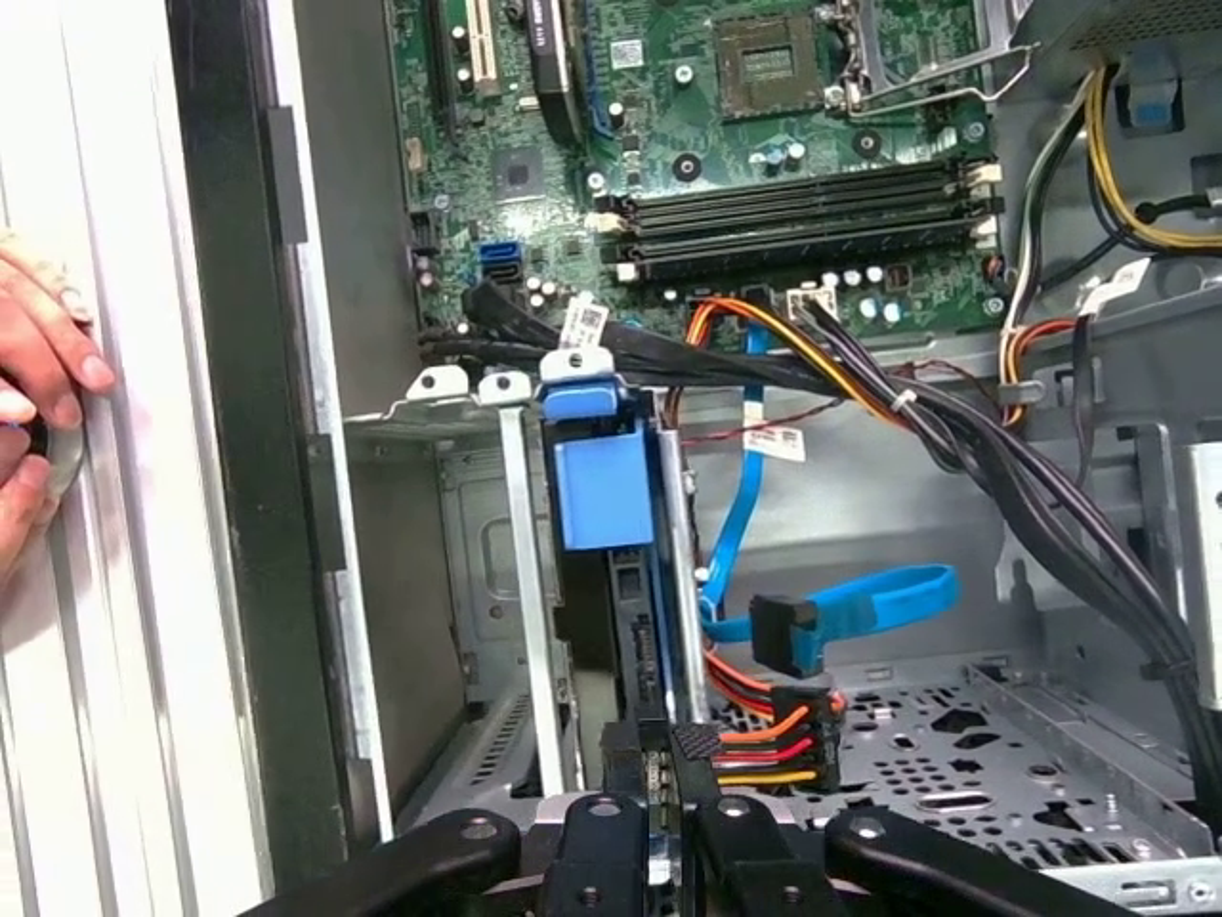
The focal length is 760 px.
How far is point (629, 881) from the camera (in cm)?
9.2
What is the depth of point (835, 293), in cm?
31.3
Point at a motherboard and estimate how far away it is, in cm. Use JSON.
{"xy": [646, 157], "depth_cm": 32.0}
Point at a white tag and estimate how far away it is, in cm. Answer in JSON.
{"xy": [783, 444], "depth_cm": 27.6}
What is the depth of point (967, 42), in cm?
30.9
